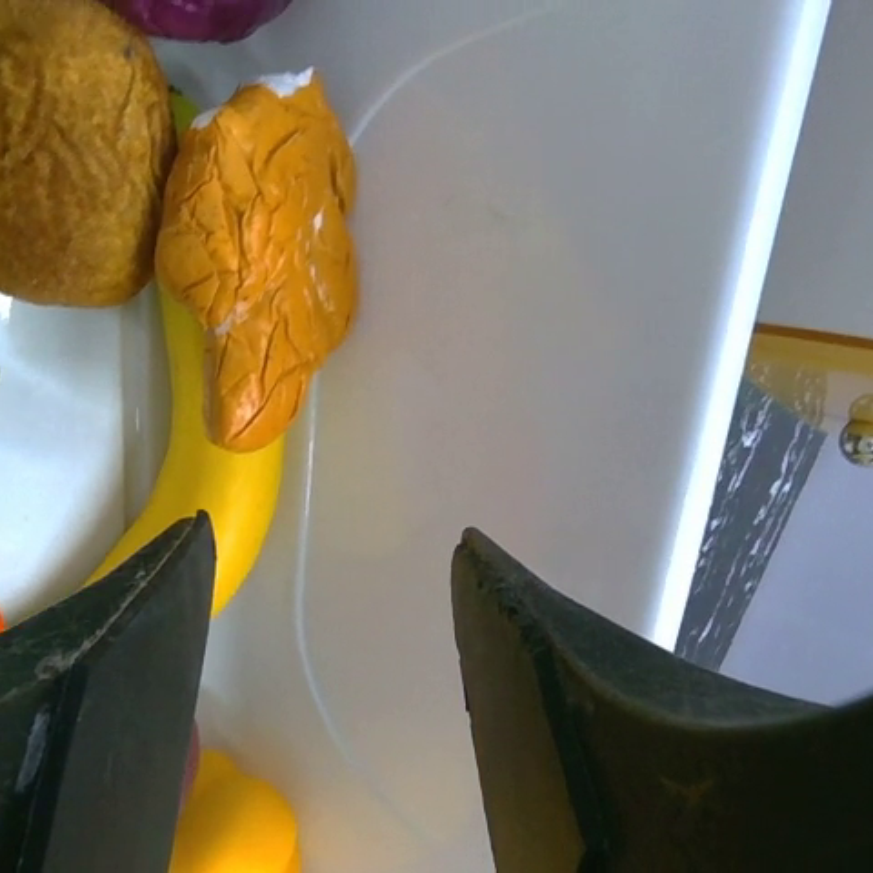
Please report the distance between the lens and the white bin at pixel (575, 126). Measure in cm. 16.4 cm
Operator question: is the yellow pepper at pixel (237, 828) to the gripper's left in this view? (yes/no) Yes
Gripper pointing at the white bin at pixel (575, 126) with under 4 cm of offset from its axis? (yes/no) No
